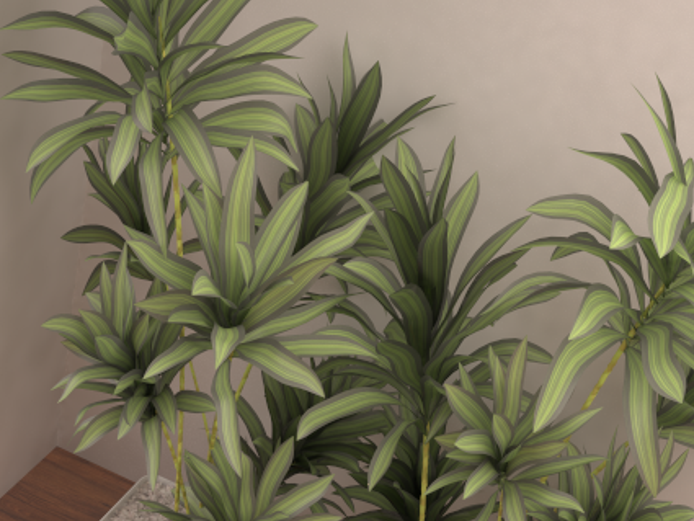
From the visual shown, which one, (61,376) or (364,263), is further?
(61,376)

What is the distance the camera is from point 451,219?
3.18 m

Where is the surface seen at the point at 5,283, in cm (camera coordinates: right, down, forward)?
(-88, 5, 373)

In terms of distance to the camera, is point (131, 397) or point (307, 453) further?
point (307, 453)

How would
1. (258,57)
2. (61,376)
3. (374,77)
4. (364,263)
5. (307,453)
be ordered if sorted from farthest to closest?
(61,376) → (307,453) → (374,77) → (364,263) → (258,57)

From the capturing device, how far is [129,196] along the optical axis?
3.28 m

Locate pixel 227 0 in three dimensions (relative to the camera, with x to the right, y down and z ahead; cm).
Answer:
(-24, -50, 295)

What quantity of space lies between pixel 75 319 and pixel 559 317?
1.19m

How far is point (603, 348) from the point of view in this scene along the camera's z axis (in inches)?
106

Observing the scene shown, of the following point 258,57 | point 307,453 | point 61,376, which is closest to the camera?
point 258,57

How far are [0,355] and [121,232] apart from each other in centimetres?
48

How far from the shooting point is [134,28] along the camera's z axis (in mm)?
2768

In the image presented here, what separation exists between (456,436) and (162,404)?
710 millimetres

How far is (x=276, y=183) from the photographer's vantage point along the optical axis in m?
3.75

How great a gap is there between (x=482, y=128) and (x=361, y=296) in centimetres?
56

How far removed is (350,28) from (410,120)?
26cm

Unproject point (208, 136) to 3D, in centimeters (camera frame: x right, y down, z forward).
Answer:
(-28, -25, 300)

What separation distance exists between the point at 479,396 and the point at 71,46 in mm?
1411

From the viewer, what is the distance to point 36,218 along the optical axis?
148 inches

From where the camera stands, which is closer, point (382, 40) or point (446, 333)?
point (446, 333)

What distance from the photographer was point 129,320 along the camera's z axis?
3.21 m

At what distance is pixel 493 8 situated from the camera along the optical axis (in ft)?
11.0

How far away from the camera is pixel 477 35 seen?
3.40m
